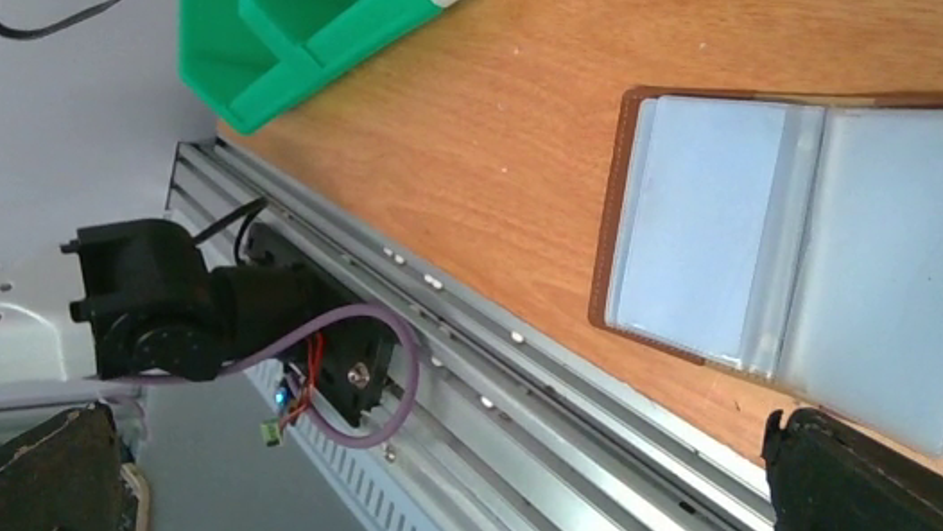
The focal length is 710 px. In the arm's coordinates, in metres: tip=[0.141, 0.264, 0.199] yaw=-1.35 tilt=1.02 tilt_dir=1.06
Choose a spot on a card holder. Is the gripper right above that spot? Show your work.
Card holder: at (809, 336)
Where the gripper would land: (895, 374)
Error right in the image ≈ -0.029 m
Error up in the image ≈ 0.009 m
Image right, in the arm's axes = (cos(yaw), sin(yaw)) = (cos(-1.35), sin(-1.35)) = (0.219, -0.976)
Image up, in the arm's axes = (-sin(yaw), cos(yaw)) = (0.976, 0.219)
Move = error right * image right + error up * image up = -0.029 * (0.219, -0.976) + 0.009 * (0.976, 0.219) = (0.002, 0.030) m
New position = tip + move = (0.141, 0.264) + (0.002, 0.030) = (0.143, 0.294) m
Distance to move = sqrt(0.002^2 + 0.030^2) = 0.030 m
Lined up (within 0.02 m)? 0.030 >= 0.02, so no
